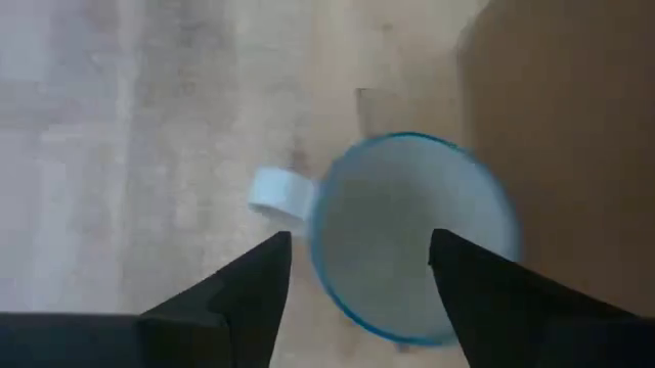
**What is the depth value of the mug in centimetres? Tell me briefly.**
Estimated at 15.5 centimeters.

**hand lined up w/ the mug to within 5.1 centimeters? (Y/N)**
Y

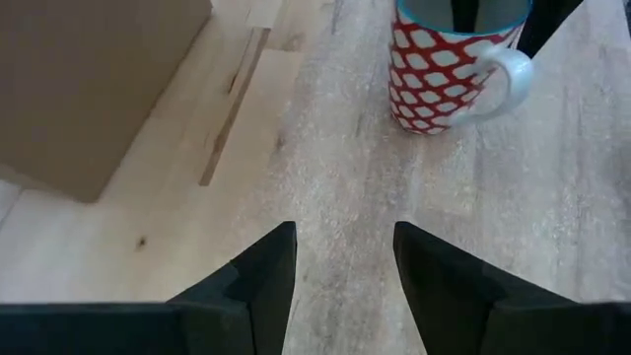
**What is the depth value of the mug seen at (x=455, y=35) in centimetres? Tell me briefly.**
Estimated at 17.4 centimeters.

